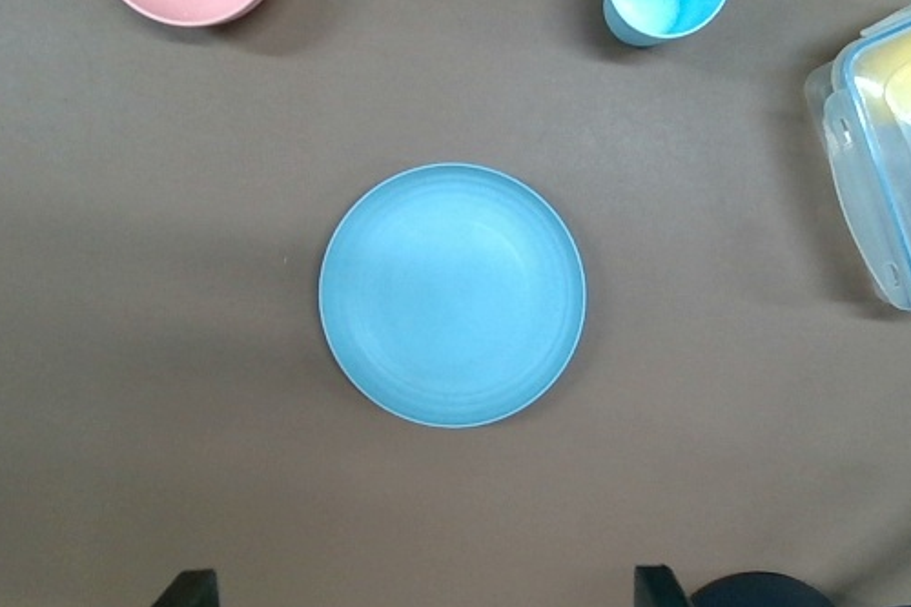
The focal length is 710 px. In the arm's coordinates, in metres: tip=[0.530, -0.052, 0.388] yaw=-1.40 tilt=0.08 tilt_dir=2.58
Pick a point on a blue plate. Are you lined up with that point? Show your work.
Blue plate: pixel (452, 294)
Going straight down, the gripper lands at: (483, 311)
Gap right in the image ≈ -0.023 m
Gap up in the image ≈ 0.013 m
Image right, in the arm's axes = (cos(yaw), sin(yaw)) = (cos(-1.40), sin(-1.40)) = (0.170, -0.985)
Image up, in the arm's axes = (-sin(yaw), cos(yaw)) = (0.985, 0.170)
Move = gap right × image right + gap up × image up = -0.023 × (0.170, -0.985) + 0.013 × (0.985, 0.170) = (0.009, 0.025) m
Target = tip + move = (0.530, -0.052) + (0.009, 0.025) = (0.539, -0.027) m
Length of the move = √(0.009² + 0.025²) = 0.027 m
Lined up (within 0.02 m)? 0.027 ≥ 0.02, so no
